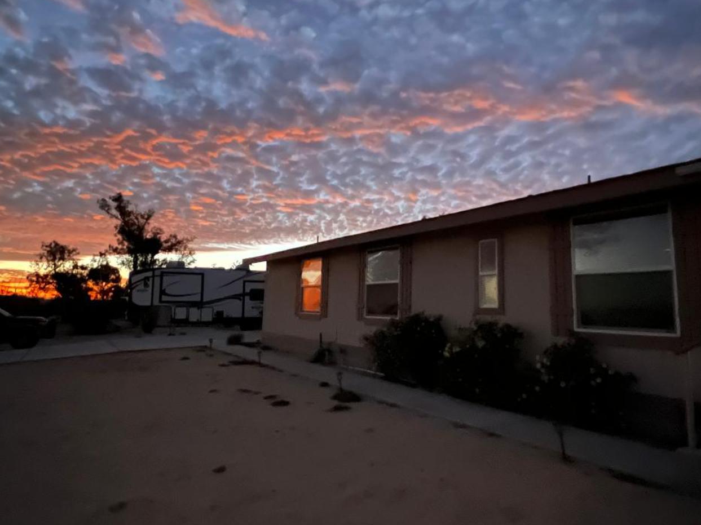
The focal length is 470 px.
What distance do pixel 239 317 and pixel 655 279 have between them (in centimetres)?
2318

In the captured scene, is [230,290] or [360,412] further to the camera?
[230,290]

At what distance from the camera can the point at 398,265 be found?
10171 millimetres

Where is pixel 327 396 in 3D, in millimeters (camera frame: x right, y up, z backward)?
(-405, -2294, -8236)

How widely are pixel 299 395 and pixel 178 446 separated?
2.92 m

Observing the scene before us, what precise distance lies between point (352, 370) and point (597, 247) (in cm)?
600

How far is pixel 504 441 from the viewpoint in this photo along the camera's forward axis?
5635mm

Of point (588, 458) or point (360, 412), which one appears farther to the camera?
point (360, 412)

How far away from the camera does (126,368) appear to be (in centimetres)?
1148

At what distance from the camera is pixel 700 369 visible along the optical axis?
538 centimetres

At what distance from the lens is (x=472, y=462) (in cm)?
496

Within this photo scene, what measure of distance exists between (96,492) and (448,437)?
3790 mm

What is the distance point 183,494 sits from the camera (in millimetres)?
4257

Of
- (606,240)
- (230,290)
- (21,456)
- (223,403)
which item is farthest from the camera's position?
(230,290)

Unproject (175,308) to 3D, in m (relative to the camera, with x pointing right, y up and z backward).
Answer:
(-9.47, -2.47, -25.59)

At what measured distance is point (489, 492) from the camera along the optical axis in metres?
4.21

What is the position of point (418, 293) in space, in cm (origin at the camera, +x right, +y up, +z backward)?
(136, -61, -950)

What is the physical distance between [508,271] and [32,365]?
1161 centimetres

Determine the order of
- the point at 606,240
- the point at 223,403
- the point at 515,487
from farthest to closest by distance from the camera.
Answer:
the point at 223,403
the point at 606,240
the point at 515,487

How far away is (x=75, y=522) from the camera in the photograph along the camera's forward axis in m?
3.73

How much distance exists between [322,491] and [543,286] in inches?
179

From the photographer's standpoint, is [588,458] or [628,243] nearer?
[588,458]

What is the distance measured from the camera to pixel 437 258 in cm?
917
